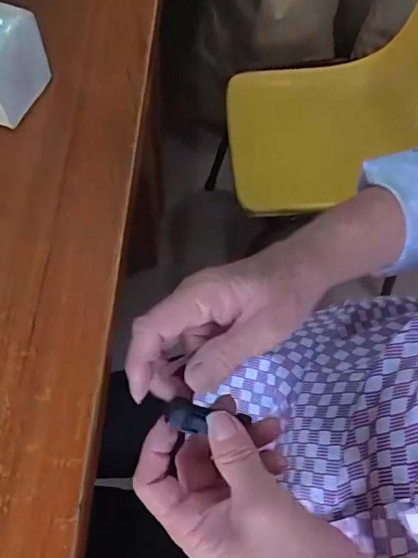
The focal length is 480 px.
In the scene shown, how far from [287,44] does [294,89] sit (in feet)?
0.868

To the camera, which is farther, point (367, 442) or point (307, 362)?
point (307, 362)

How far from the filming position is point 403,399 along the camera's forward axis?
301mm

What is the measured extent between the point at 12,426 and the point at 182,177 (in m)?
1.018

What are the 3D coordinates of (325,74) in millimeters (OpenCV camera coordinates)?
(196, -347, 963)

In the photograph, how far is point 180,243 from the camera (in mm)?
1167

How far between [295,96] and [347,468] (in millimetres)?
771

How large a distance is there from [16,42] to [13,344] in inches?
11.67

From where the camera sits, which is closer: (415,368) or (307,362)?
(415,368)

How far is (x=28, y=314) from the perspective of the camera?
0.393 metres

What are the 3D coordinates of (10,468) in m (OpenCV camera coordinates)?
(-0.146, 0.139, 0.318)

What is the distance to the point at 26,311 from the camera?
394 mm

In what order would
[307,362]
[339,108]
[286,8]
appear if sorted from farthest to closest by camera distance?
1. [286,8]
2. [339,108]
3. [307,362]

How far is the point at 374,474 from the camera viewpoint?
29.4 centimetres

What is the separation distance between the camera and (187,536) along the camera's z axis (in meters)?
0.227

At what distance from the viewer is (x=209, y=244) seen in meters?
1.193

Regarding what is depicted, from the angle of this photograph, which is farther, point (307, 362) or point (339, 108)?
point (339, 108)

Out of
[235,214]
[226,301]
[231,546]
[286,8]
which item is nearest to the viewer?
[231,546]

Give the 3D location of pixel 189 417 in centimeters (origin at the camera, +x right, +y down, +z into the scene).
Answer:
(-1.1, 7.8, 25.6)

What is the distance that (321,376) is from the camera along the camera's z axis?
393 millimetres

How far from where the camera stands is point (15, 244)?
43.5 cm

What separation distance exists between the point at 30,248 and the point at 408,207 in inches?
12.06

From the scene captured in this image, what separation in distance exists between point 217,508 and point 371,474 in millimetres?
115
